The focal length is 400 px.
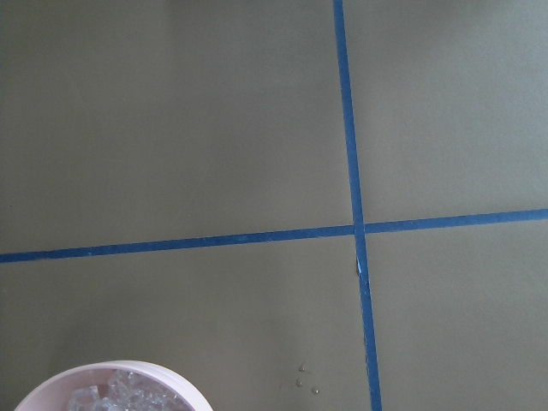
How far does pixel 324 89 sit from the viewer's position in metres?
0.425

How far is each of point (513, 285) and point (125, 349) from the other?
400mm

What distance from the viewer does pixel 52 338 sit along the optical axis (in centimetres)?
42.7

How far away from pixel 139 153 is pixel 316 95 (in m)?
0.204

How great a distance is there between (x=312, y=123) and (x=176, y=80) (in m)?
0.160

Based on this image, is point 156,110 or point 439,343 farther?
point 156,110

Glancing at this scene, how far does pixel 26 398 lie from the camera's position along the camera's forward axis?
322mm

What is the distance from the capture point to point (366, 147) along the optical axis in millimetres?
415

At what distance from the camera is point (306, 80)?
0.428 metres

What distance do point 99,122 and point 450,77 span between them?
38.4 centimetres

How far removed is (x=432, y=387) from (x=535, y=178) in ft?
0.760

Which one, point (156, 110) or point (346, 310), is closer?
point (346, 310)

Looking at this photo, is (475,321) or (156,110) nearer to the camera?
(475,321)

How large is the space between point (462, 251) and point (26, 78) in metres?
0.520

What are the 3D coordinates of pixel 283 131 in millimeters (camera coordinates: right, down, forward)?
(9, -78, 425)

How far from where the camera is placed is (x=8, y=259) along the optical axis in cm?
44.0

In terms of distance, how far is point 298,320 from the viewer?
404 millimetres

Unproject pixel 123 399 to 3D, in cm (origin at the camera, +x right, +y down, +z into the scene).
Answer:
(-14.3, 18.4, 37.3)

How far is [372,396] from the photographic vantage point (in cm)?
39.0

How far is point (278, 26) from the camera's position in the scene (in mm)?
437

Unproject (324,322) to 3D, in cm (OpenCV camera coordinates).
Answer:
(5.0, 12.0, 40.2)
